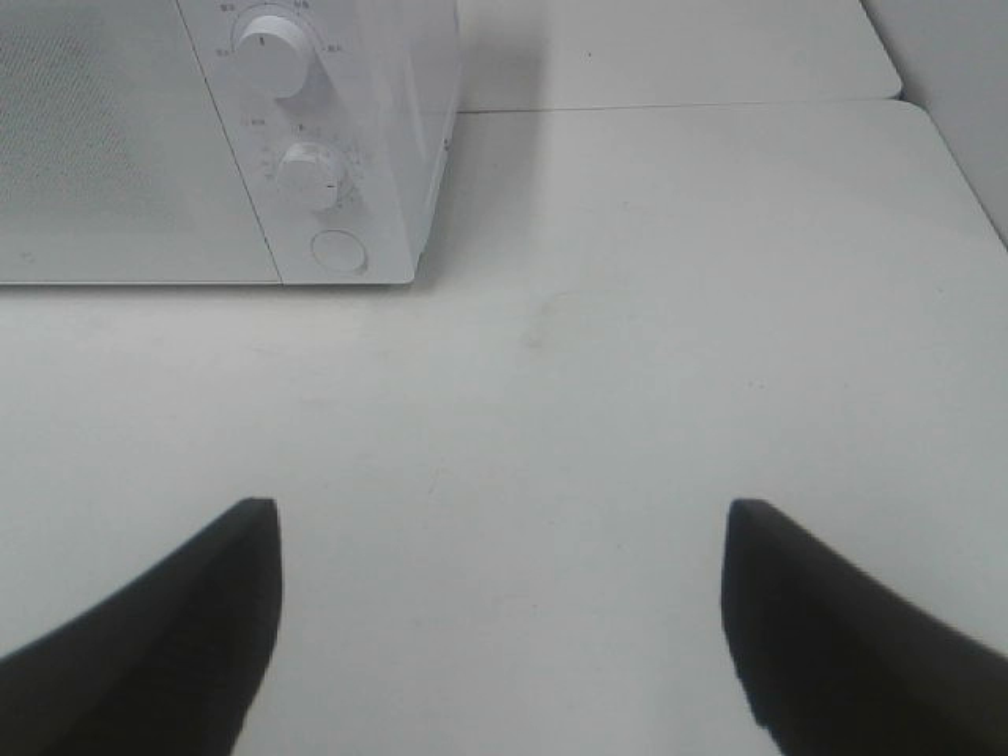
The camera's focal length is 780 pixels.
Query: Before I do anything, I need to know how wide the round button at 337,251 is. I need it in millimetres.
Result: 36 mm.
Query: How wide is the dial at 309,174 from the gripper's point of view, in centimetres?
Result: 3.5 cm.
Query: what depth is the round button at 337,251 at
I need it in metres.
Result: 0.516 m.
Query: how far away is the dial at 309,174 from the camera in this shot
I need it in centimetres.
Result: 45.4 cm.
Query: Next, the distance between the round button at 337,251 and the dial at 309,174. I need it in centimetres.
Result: 7.2 cm.
